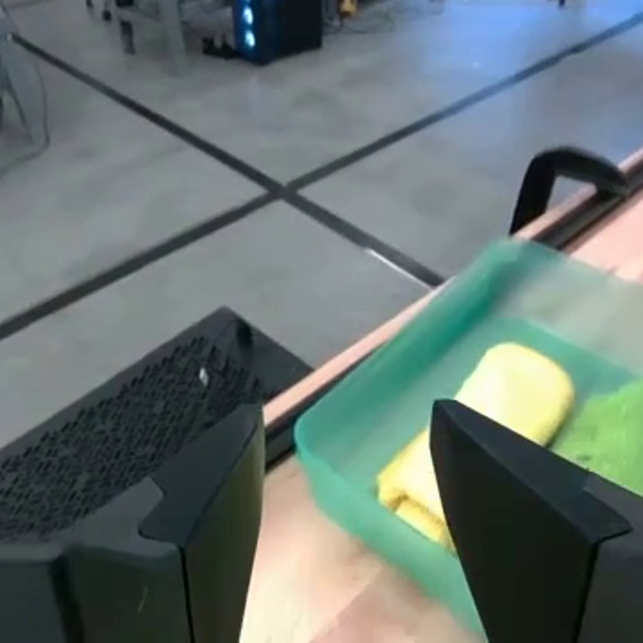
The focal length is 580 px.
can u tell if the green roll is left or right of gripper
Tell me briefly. Right, I think.
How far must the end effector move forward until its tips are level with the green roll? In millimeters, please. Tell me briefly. Estimated 184 mm.
